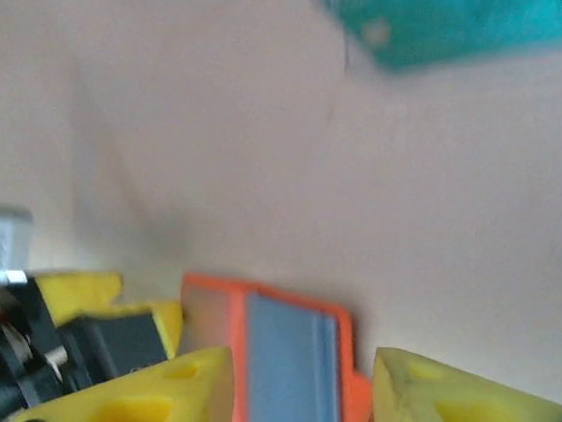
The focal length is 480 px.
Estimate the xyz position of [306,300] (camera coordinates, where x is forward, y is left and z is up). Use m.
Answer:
(0.251, -0.013, -0.047)

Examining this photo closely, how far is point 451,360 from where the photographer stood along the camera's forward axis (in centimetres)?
19.6

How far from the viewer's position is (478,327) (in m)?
0.19

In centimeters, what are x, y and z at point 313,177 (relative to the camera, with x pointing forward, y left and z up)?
(24.3, -1.7, 1.7)

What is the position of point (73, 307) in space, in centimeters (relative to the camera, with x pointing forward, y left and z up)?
(34.7, 15.0, -7.0)

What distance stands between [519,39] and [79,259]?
1.318 feet

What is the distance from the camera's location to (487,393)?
0.234 ft

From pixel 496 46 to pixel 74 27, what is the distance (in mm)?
387

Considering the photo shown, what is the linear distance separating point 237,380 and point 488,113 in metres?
0.20

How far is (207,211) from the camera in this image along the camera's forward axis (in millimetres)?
306

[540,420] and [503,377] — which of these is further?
[503,377]

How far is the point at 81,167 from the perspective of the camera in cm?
43.0

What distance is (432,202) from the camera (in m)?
0.20

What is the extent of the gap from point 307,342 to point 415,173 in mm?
100

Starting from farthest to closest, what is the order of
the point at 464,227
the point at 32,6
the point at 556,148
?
1. the point at 32,6
2. the point at 464,227
3. the point at 556,148

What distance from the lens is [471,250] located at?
188mm

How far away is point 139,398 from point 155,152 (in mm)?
289

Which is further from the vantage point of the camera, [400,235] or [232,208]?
[232,208]

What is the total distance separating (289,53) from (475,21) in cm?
11.2

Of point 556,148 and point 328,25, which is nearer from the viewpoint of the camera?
point 556,148

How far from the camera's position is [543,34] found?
0.16 m

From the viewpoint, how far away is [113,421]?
0.07m

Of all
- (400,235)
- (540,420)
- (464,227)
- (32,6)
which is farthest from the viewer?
(32,6)
